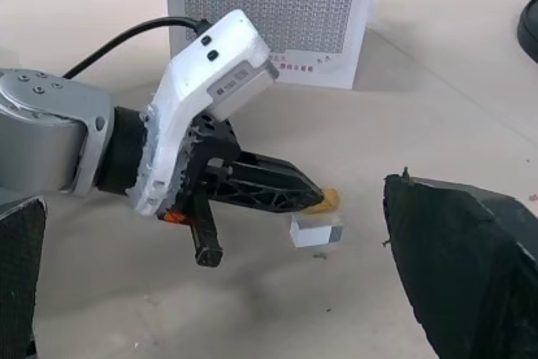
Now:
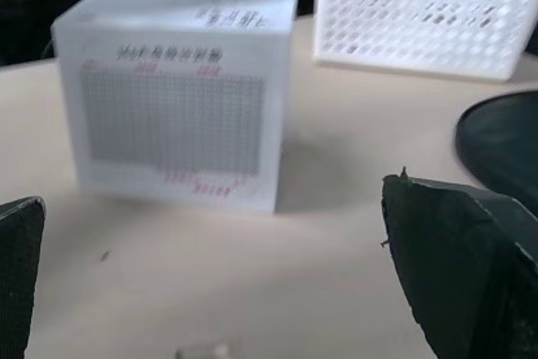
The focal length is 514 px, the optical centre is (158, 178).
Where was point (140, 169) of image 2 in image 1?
hidden
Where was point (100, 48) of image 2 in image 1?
out of view
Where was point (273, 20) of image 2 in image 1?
out of view
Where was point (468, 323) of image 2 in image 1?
on the gripper
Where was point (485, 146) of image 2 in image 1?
out of view
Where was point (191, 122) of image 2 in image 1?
[285, 1]
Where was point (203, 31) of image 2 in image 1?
out of view
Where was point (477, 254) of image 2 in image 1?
on the gripper
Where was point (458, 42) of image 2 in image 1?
out of view
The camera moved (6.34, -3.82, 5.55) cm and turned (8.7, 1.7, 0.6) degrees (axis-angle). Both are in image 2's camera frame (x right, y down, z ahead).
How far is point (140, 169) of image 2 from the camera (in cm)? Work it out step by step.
In image 1: hidden, so can't triangulate
Depth by eye ≈ 40.0 cm
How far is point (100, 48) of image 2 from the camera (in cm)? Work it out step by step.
In image 1: out of view, so can't triangulate
Depth by eye ≈ 36.7 cm
